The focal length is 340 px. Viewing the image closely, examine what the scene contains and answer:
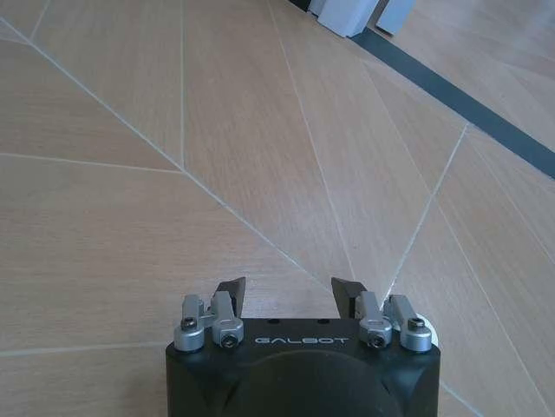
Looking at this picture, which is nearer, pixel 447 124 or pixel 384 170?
pixel 384 170

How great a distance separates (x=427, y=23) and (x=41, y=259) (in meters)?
0.967

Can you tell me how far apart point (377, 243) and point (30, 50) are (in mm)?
381

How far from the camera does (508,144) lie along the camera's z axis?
1.890 ft

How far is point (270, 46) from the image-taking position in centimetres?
49.3

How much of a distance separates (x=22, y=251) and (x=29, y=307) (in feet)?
0.127

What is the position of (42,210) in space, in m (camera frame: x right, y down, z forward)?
(-0.162, -0.001, 0.236)

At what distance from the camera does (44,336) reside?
0.194 m

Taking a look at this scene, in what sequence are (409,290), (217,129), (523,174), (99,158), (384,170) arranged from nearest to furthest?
(99,158)
(409,290)
(217,129)
(384,170)
(523,174)

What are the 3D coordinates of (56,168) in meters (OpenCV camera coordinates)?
(-0.167, -0.033, 0.259)

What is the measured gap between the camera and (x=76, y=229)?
0.237 meters

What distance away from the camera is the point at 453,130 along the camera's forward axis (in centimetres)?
53.7

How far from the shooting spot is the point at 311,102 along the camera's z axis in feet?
1.445

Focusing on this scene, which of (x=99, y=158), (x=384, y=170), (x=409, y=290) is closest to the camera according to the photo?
(x=99, y=158)

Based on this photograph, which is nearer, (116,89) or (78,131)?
(78,131)

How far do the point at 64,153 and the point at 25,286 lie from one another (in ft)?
0.370

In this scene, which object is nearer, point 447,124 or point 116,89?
point 116,89

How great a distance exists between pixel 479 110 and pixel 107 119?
63.4 centimetres

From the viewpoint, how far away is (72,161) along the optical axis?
268mm

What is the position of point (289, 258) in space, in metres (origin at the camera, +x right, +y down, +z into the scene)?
(0.013, 0.039, 0.285)

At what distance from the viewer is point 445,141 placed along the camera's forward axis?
0.505 meters

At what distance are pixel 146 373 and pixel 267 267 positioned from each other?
0.374 ft

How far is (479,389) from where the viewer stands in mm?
273
